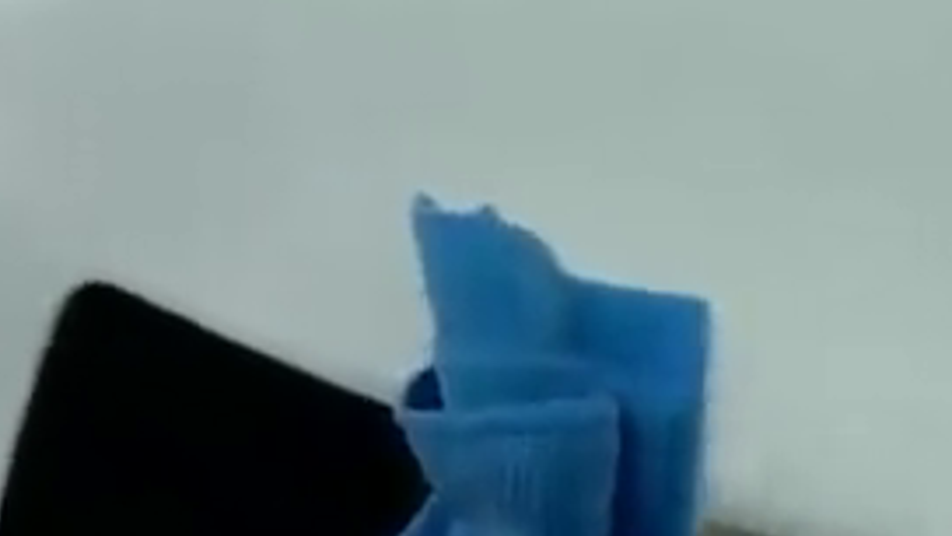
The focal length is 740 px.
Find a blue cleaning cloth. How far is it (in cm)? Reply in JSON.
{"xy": [554, 418], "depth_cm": 9.8}
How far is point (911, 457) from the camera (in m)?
0.127
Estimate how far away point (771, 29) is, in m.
0.157
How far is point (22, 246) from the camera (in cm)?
19.2
